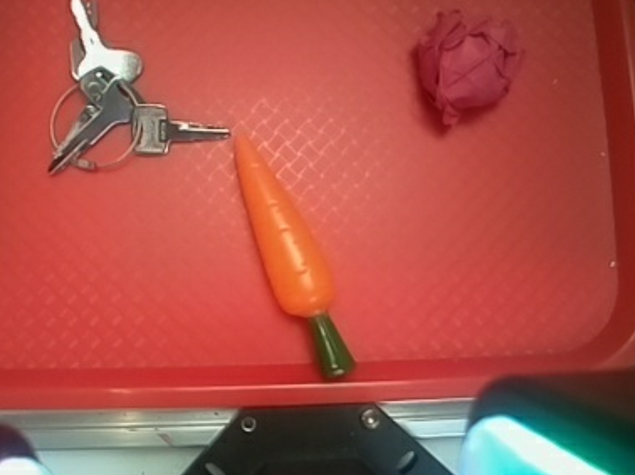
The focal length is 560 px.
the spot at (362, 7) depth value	30.9 cm
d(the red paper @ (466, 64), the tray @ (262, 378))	19.1 cm
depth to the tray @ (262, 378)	27.1 cm
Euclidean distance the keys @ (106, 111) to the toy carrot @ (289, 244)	12.0 cm
